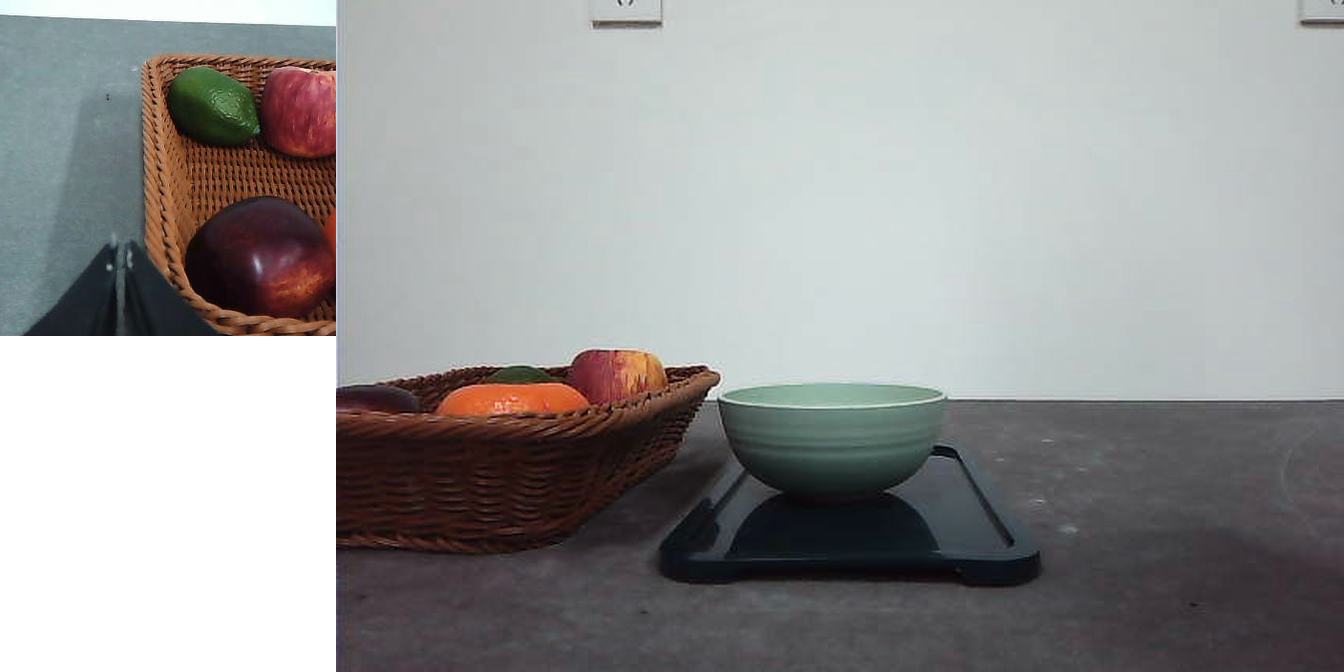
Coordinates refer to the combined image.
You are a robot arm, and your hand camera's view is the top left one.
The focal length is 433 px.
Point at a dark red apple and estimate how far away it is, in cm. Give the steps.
Pixel: (261, 257)
Edges: (186, 253), (332, 258)
Apparent size = sqrt((332 - 186)^2 + (258 - 253)^2) = 146 px
Actual size: about 6.8 cm
Depth = focal length * actual size / apparent size = 433 * 6.8 / 146 = 20.2 cm
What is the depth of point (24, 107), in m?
0.446
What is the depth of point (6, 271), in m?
0.266
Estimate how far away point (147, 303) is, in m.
0.090
